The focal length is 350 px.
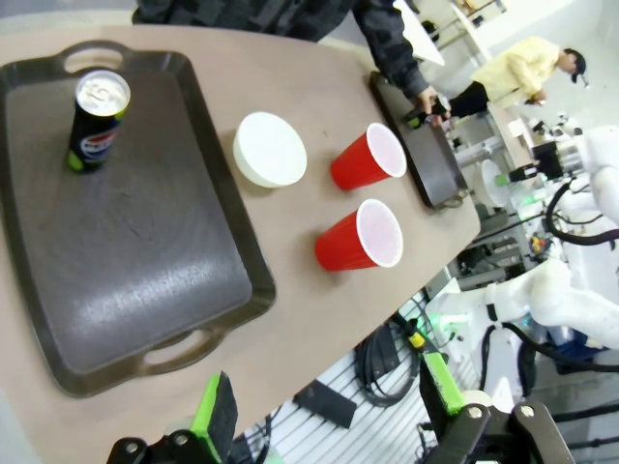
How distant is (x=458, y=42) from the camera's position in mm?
4117

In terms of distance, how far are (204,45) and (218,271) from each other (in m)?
0.396

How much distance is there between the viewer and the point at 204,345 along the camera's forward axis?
40.3cm

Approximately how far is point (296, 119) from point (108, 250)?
45.3cm

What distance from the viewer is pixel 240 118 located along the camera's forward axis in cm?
55.6

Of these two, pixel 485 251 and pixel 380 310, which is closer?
pixel 380 310

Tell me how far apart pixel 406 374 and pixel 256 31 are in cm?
91.0

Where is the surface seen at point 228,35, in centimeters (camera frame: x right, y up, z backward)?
(-14.1, 39.2, -58.6)

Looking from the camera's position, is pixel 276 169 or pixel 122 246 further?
pixel 276 169

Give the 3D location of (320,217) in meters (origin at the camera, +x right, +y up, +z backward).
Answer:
(0.034, 0.039, -0.637)

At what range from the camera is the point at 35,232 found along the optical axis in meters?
0.292

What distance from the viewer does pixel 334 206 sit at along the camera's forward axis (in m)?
0.675

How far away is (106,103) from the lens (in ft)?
0.882

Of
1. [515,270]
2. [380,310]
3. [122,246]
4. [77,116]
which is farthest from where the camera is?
[515,270]

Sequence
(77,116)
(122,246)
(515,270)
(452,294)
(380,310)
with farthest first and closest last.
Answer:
(515,270)
(452,294)
(380,310)
(122,246)
(77,116)

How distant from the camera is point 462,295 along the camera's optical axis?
1067 millimetres

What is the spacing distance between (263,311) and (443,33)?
17.550 feet

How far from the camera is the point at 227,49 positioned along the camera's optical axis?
0.576 meters

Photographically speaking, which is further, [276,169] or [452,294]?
[452,294]

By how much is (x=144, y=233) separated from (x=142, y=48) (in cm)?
28.9

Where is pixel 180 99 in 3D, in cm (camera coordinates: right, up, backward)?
(-18.0, 20.8, -47.0)

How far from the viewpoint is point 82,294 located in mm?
318

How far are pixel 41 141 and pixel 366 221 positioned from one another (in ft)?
1.509
